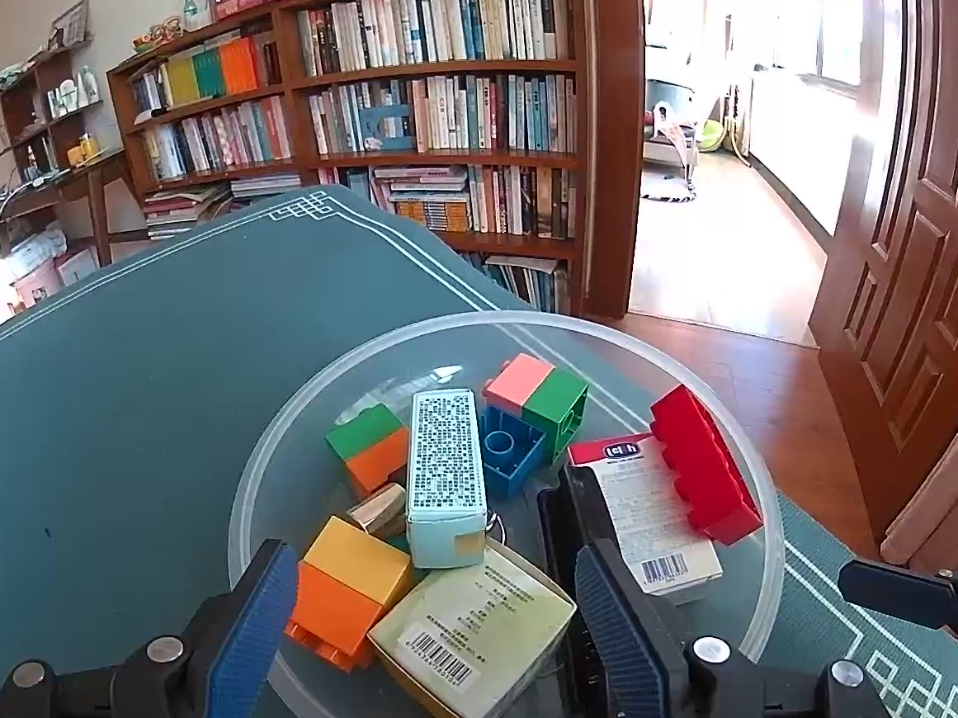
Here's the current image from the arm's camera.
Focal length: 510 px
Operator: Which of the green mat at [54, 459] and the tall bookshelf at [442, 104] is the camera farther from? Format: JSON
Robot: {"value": "tall bookshelf"}
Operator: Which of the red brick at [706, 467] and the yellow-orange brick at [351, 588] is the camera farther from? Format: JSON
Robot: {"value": "red brick"}
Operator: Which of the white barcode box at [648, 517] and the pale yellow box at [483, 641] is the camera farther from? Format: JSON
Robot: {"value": "white barcode box"}
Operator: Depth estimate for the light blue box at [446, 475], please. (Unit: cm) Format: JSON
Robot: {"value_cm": 15.3}
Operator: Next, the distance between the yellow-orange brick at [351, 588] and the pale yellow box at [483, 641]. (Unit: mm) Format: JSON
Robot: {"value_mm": 44}
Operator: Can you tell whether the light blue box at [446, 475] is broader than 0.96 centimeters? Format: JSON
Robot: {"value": true}
